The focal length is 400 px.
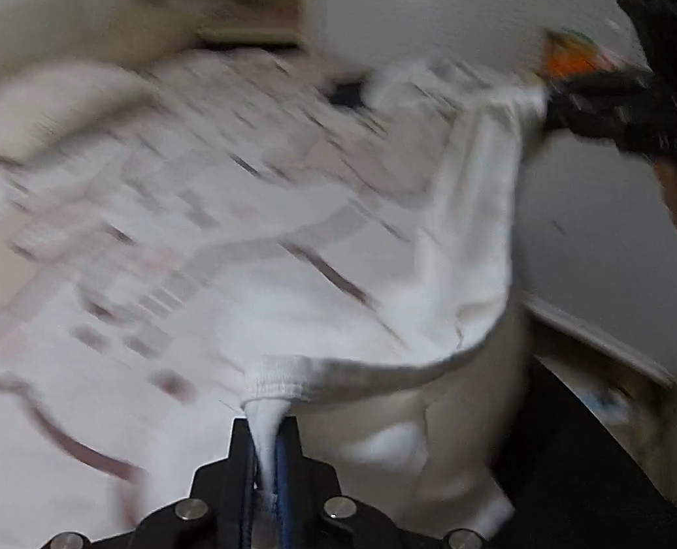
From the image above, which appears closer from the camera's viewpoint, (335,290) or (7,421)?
(7,421)

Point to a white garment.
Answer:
(396, 338)

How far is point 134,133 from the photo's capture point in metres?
0.660

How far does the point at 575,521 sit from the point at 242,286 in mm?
341

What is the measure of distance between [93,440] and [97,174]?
1.515 feet

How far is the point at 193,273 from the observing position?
0.363 meters

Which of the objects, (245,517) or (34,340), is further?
(34,340)

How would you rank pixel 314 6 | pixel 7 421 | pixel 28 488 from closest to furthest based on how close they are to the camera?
pixel 28 488
pixel 7 421
pixel 314 6

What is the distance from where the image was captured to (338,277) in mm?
367

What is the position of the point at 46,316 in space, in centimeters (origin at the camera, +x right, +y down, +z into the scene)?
(-26.8, 3.2, 29.9)

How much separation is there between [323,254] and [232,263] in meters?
0.088

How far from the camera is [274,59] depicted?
1082mm

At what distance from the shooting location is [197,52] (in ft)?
3.894

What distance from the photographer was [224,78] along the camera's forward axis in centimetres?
99.1

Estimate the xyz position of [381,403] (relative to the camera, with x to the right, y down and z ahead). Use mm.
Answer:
(17, 47, 143)

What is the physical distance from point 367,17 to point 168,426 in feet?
4.002

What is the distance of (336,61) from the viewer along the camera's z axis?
1150mm

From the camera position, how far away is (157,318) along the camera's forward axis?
12.30 inches
